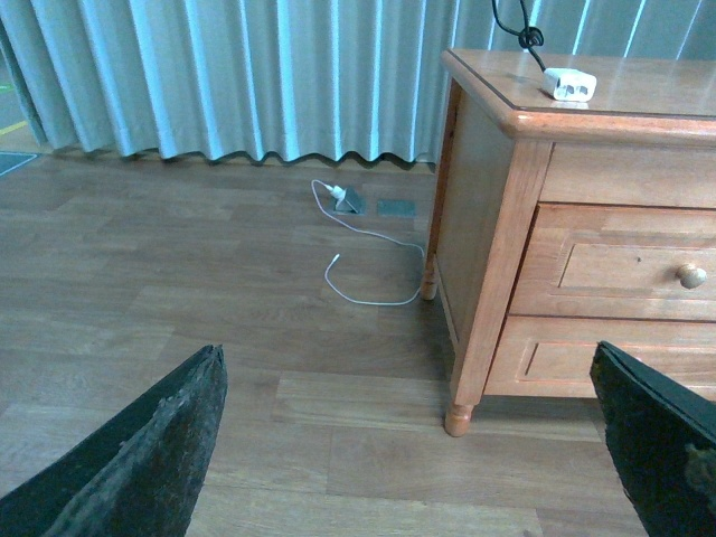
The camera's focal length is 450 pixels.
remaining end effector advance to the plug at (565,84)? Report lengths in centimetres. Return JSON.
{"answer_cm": 38.3}
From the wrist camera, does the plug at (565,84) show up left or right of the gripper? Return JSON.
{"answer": "right"}
